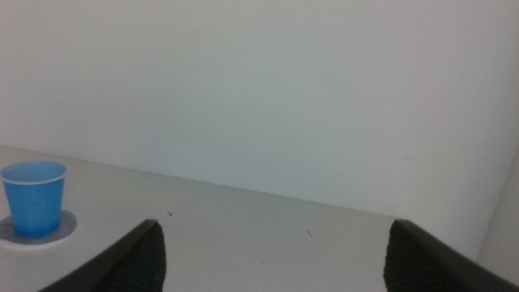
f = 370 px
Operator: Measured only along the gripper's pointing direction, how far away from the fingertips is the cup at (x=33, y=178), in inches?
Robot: 11.9 in
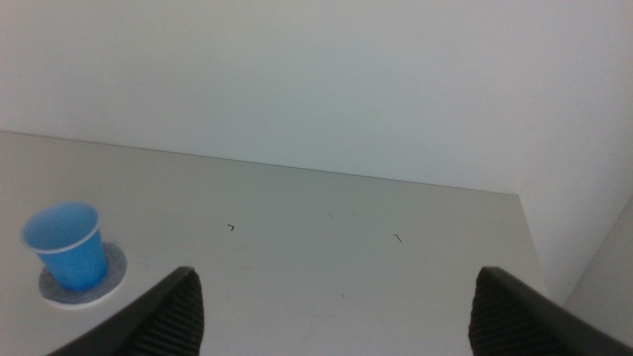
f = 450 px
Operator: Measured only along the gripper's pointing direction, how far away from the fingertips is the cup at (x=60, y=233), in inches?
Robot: 11.7 in
